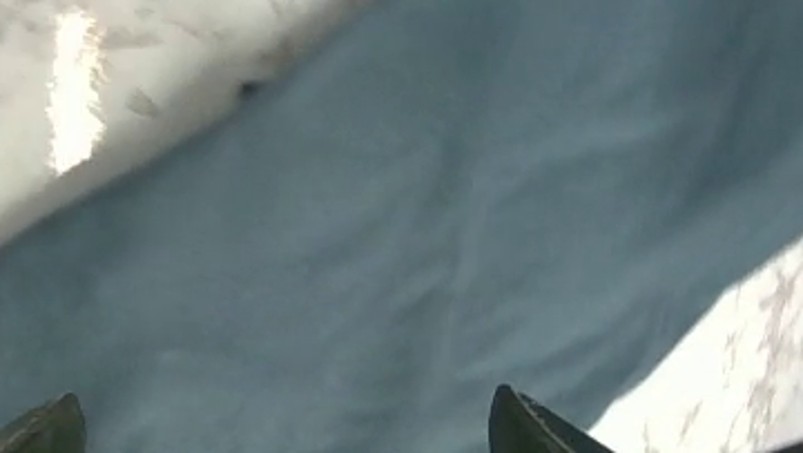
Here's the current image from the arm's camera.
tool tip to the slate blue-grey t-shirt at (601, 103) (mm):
224
